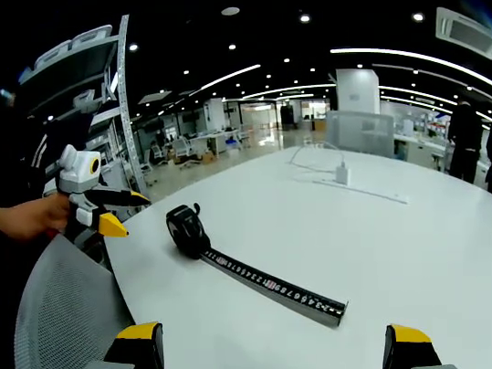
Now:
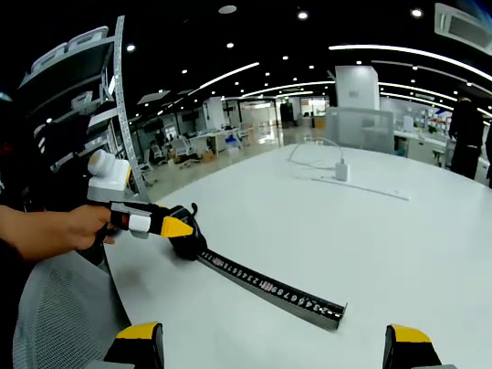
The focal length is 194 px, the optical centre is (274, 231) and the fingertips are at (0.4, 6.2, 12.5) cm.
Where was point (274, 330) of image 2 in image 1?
[277, 326]
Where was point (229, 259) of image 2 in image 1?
[233, 258]
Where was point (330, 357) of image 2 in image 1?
[332, 353]
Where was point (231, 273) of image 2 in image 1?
[234, 272]
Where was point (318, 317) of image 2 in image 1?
[320, 314]
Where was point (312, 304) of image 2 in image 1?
[314, 302]
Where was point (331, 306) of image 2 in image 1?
[333, 304]
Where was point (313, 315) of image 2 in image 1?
[315, 312]
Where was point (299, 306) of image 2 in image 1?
[302, 303]
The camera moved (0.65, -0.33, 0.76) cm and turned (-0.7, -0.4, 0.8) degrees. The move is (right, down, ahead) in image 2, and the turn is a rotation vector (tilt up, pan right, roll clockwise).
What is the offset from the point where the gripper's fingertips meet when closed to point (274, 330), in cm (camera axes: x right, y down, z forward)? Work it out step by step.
Same point in image 1: (277, 326)
Lens distortion: small
With the camera's turn undone = (277, 326) rotated by (0.7, 0.4, -0.8) degrees = (280, 323)
Parallax in y = 323 − 330 = -7 px, too small to triangulate
Depth ≈ 20.0 cm
Right of the camera ≈ 0.0 cm
Down from the camera ≈ 11.2 cm
From the fingertips = (right, down, depth) − fingertips = (0.0, 11.2, 20.0) − (0.4, 6.2, 12.5) = (-0.4, 5.0, 7.5) cm
Between the fingers? no
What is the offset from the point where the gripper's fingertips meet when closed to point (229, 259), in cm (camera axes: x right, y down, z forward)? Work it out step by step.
Same point in image 1: (233, 258)
Lens distortion: small
With the camera's turn undone = (233, 258) rotated by (0.7, 0.4, -0.8) degrees = (235, 256)
Parallax in x = 235 − 229 = 6 px, too small to triangulate
Depth ≈ 29.3 cm
Right of the camera ≈ -6.9 cm
Down from the camera ≈ 4.4 cm
From the fingertips = (right, down, depth) − fingertips = (-6.9, 4.4, 29.3) − (0.4, 6.2, 12.5) = (-7.3, -1.8, 16.8) cm
Between the fingers? no
